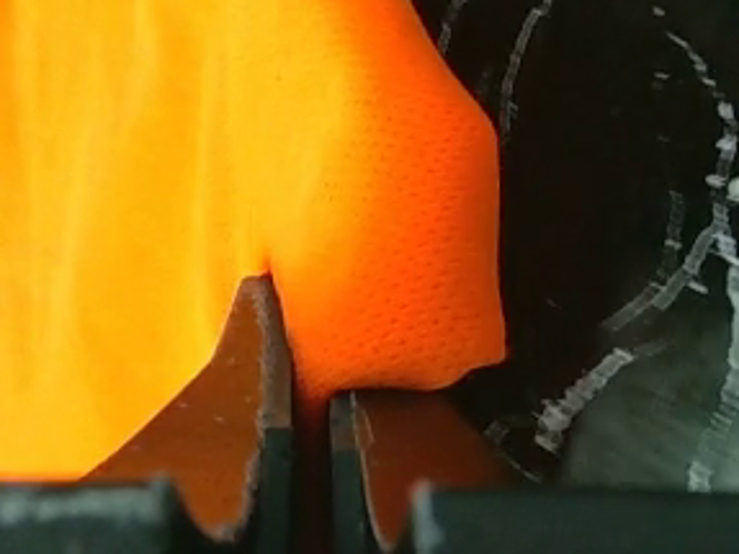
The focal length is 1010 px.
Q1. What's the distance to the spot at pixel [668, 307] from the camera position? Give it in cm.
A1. 18.4

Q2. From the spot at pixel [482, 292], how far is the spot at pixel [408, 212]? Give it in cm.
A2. 1.3

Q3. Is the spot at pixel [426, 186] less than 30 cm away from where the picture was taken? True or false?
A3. true

